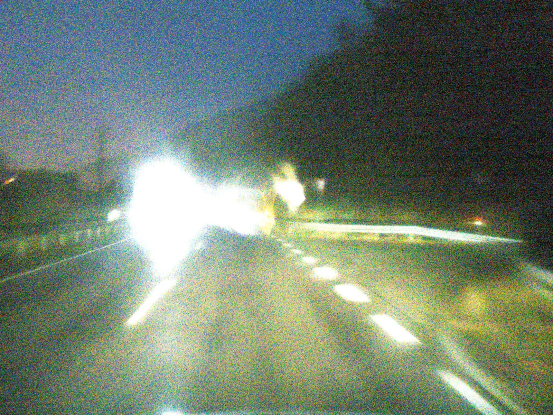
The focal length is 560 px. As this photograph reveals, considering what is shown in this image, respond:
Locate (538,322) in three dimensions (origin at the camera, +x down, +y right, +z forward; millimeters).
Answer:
(1340, 3216, 6907)

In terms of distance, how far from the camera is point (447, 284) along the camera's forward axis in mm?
10910

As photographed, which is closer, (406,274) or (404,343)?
(404,343)

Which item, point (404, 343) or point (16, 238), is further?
point (16, 238)

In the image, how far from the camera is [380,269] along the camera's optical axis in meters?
13.7

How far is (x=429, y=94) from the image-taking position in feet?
108

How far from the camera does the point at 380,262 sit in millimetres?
15627

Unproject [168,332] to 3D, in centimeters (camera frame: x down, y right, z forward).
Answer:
(146, -132, 685)

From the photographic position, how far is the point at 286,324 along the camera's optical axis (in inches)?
295

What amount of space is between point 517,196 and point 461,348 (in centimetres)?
2219

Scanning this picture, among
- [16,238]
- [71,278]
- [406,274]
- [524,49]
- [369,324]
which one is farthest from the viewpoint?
[16,238]

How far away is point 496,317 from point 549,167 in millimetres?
19674

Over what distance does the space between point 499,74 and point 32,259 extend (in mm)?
12426

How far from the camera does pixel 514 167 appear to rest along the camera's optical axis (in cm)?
2475

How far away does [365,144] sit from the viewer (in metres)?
35.2

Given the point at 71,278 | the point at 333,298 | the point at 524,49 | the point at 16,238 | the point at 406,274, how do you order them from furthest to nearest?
the point at 16,238
the point at 406,274
the point at 71,278
the point at 333,298
the point at 524,49

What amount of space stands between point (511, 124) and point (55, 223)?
24810 millimetres

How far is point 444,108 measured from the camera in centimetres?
2950

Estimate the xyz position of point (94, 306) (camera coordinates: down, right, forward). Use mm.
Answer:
(1451, -2794, 8556)

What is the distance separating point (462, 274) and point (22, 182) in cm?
1399

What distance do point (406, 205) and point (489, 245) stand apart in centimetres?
1105

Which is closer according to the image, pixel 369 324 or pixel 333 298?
pixel 369 324

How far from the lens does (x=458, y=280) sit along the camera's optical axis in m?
11.6
